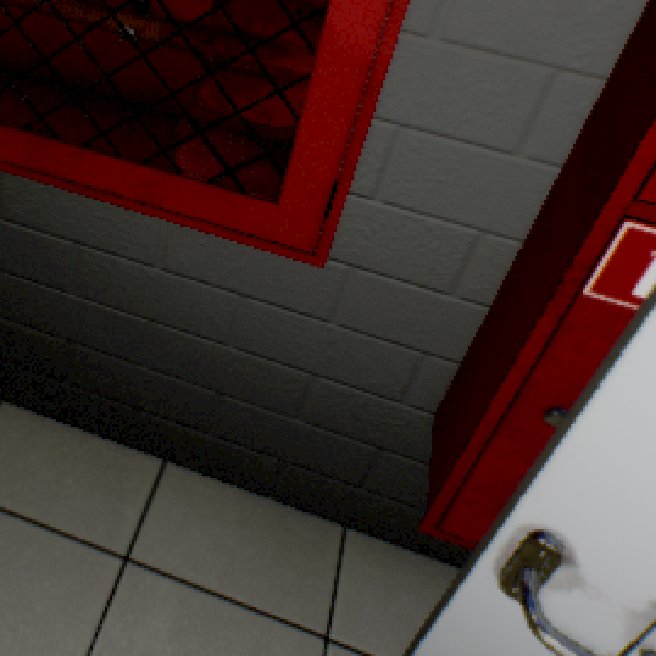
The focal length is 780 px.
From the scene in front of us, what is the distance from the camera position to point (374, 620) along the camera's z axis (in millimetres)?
2056

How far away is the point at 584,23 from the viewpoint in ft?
4.05

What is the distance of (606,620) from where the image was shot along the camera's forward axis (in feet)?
3.55

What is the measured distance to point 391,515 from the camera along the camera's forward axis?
214 centimetres

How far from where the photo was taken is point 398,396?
1.85 metres

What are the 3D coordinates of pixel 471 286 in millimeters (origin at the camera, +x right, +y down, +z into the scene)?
(261, -92, 1608)

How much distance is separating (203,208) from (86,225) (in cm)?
57

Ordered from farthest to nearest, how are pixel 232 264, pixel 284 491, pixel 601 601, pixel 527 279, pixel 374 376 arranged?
pixel 284 491, pixel 374 376, pixel 232 264, pixel 527 279, pixel 601 601

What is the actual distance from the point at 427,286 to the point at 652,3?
64cm

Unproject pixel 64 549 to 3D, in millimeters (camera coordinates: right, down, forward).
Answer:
(-654, 538, 1925)

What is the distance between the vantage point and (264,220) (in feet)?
3.94

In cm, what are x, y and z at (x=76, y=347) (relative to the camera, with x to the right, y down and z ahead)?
(-64, 5, 194)

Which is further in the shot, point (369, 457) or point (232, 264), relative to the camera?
point (369, 457)

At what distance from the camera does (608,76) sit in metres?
1.29

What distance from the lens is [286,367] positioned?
6.06 feet

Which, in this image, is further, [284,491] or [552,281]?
[284,491]

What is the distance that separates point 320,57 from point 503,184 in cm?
54

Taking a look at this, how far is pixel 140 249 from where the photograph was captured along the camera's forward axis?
1.68 metres

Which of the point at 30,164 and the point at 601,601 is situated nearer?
the point at 601,601

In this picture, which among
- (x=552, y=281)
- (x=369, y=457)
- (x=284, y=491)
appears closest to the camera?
(x=552, y=281)

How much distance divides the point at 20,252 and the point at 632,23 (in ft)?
4.32

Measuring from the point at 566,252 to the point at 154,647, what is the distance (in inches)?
49.6

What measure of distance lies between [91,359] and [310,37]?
1064 mm
